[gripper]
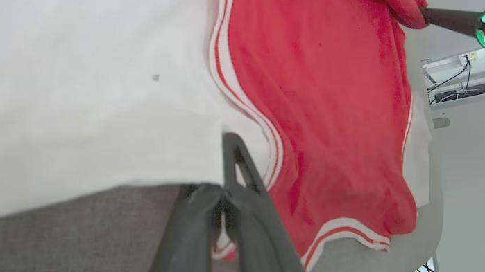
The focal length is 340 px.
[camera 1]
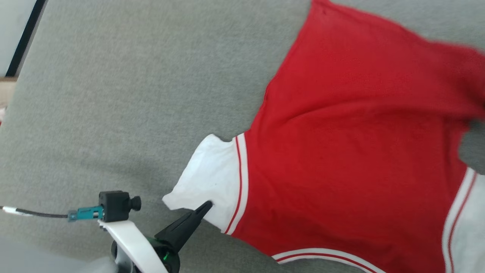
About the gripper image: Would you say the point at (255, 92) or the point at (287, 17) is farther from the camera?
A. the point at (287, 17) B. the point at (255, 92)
A
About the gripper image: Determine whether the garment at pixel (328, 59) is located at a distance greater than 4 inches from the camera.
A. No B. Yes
B
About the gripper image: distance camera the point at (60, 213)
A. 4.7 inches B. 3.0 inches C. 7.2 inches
A
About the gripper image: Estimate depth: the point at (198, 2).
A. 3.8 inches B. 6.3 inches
B
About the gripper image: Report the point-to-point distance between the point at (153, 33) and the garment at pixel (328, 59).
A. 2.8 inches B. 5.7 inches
B
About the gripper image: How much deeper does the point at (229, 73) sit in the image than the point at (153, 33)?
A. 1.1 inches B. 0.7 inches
A
